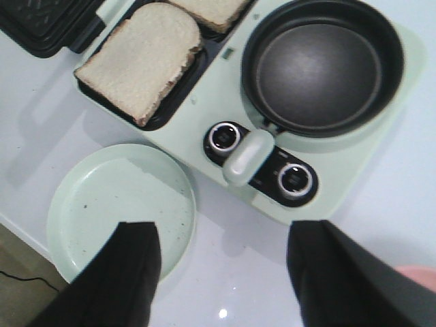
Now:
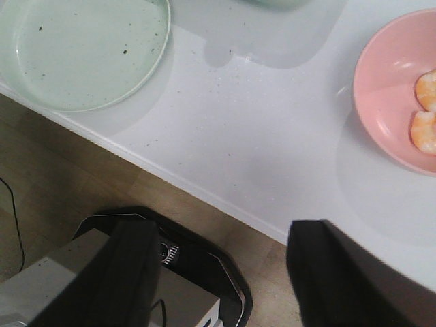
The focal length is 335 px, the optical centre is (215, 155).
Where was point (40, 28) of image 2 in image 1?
[85, 206]
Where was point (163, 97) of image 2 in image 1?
[185, 283]
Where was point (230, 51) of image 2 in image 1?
[244, 247]
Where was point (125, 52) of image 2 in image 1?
hidden
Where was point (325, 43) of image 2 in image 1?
hidden
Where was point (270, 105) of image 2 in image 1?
[277, 303]
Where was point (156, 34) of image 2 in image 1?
[182, 224]
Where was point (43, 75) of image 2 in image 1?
[85, 251]
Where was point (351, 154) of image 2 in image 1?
out of view
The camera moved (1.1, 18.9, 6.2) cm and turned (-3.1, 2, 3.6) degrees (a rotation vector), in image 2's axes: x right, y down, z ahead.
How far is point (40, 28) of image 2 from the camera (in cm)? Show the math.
Match in image 1: (85, 206)
Lens distortion: small
Without the rotation = (85, 206) rotated by (3.1, -2, -3.6) degrees = (75, 197)
Parallax in y = 197 − 28 = 169 px
Pixels from centre = 197 − 155 = 42 px
Depth = (focal length × move down − pixels from centre × move ahead) ÷ parallax = (335 × 18.9 − 42 × 6.2) ÷ 169 = (6331.5 − 260.4) ÷ 169 = 6071.1 ÷ 169 = 35.9 cm
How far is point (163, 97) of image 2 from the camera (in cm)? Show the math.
Match in image 1: (185, 283)
Lens distortion: small
Without the rotation = (185, 283) rotated by (3.1, -2, -3.6) degrees = (181, 265)
Parallax in y = 265 − 97 = 168 px
Pixels from centre = 265 − 155 = 110 px
Depth = (focal length × move down − pixels from centre × move ahead) ÷ parallax = (335 × 18.9 − 110 × 6.2) ÷ 168 = (6331.5 − 682) ÷ 168 = 5649.5 ÷ 168 = 33.6 cm
